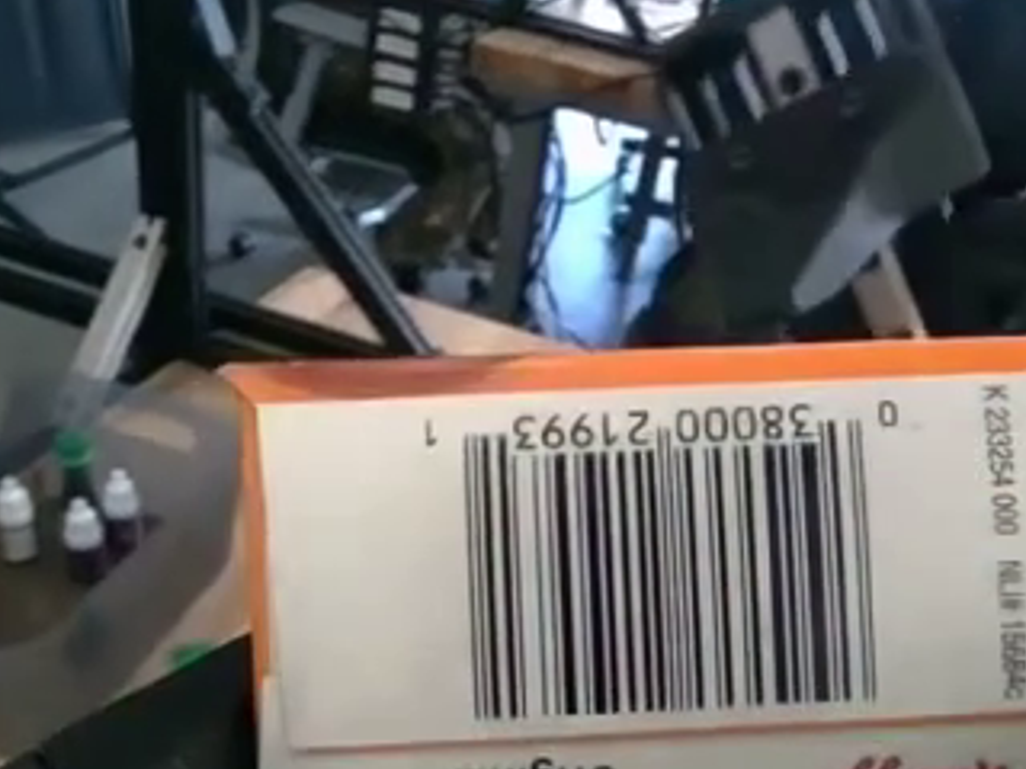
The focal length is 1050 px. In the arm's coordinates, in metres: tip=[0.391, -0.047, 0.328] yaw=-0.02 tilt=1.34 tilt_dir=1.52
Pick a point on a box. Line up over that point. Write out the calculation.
Box: at (662, 581)
Going straight down, the gripper lands: below the picture
Gap right in the picture: about -0.006 m
Gap up in the picture: about -0.017 m, ignoring height (the point only appears above the landing spot because of the viewpoint)
Picture right, in the arm's axes = (cos(yaw), sin(yaw)) = (cos(-0.02), sin(-0.02)) = (1.000, -0.020)
Picture up, in the arm's axes = (-sin(yaw), cos(yaw)) = (0.020, 1.000)
Move = gap right * picture right + gap up * picture up = -0.006 * (1.000, -0.020) + (-0.017) * (0.020, 1.000) = (-0.006, -0.017) m
Target = tip + move = (0.391, -0.047) + (-0.006, -0.017) = (0.385, -0.064) m
Length of the move = sqrt((-0.006)^2 + (-0.017)^2) = 0.018 m
Already lined up (within 0.02 m)? 0.018 < 0.02, so yes
